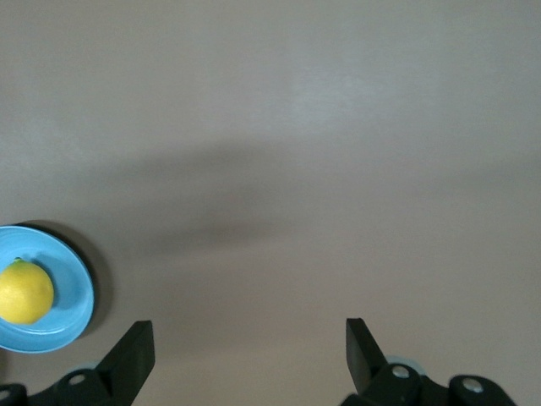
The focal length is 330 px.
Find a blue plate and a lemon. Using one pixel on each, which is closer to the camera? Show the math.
Blue plate: pixel (62, 325), depth: about 49.7 cm
Lemon: pixel (27, 292), depth: about 44.1 cm
Compare the depths: 44.1 < 49.7
Answer: lemon
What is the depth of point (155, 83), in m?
0.43
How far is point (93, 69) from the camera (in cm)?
42.3
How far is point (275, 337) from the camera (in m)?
0.52
